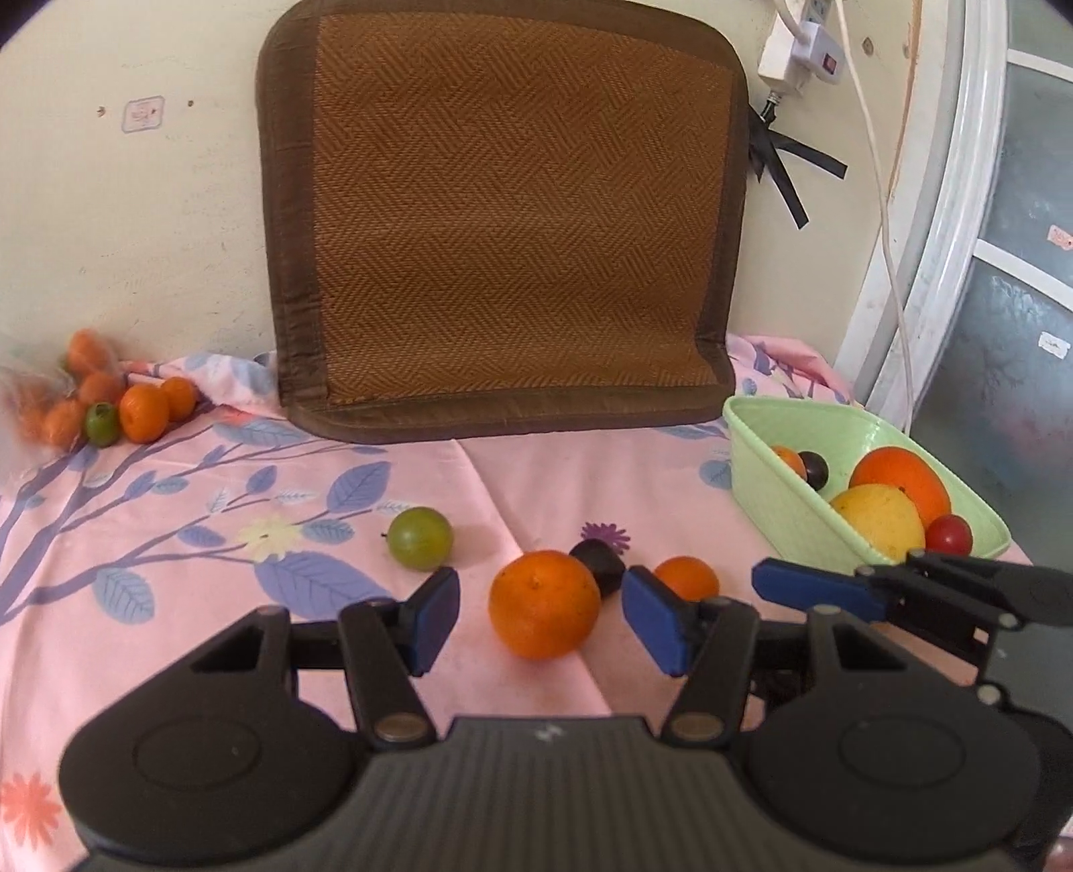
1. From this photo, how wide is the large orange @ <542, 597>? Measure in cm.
3.9 cm
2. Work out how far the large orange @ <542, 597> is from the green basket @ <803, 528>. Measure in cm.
13.8 cm
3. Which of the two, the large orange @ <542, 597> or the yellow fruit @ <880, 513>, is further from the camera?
the yellow fruit
